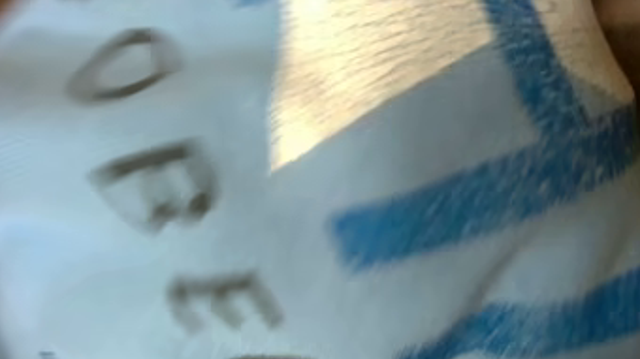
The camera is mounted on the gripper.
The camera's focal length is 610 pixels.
| farther object (the surface at (224, 164) | the surface at (543, 203)) | The surface at (224, 164). |
| sensor-to-surface at (4, 141) distance | 16.6 centimeters. |
| extra depth of the surface at (27, 68) over the surface at (575, 237) | 8.1 centimeters. |
| estimated 3D distance, the surface at (543, 203) to the surface at (4, 141) | 13.7 centimeters. |
